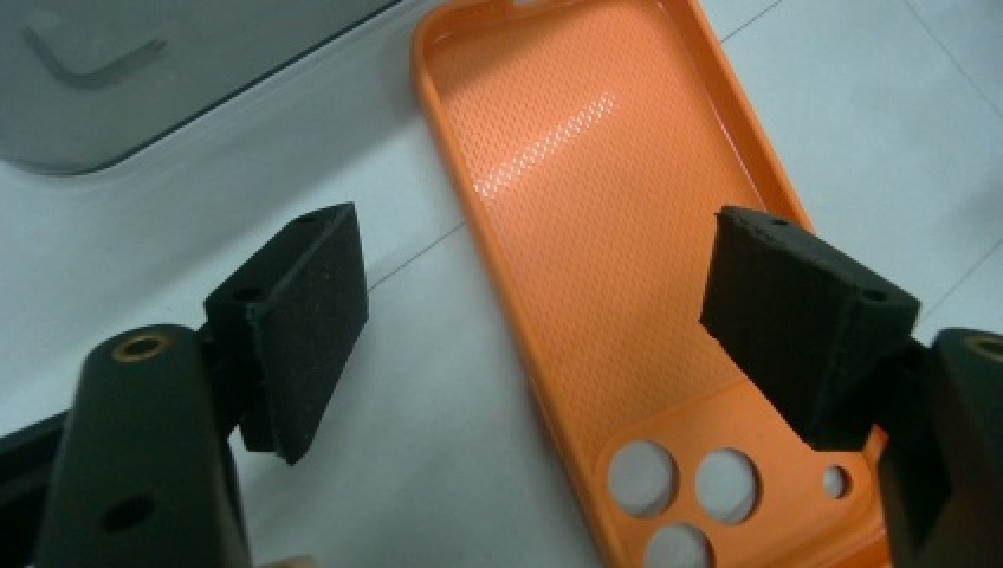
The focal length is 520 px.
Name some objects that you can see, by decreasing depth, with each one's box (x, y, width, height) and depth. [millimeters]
- orange plastic tray: [412, 0, 475, 566]; 129 mm
- gray translucent plastic lid: [0, 0, 395, 173]; 113 mm

